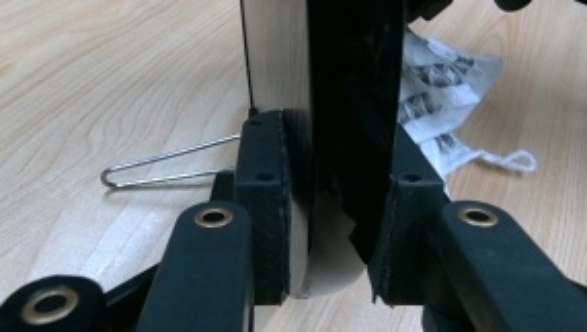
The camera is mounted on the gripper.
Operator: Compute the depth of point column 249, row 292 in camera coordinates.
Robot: 6.4 cm
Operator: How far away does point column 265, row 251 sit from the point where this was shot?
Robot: 8.4 cm
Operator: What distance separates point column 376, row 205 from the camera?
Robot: 8.3 cm
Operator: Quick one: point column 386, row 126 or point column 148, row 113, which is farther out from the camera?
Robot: Point column 148, row 113
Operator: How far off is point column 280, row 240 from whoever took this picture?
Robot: 8.3 cm
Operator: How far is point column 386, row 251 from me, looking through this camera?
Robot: 8.5 cm
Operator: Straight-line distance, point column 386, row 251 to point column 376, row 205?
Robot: 0.9 cm
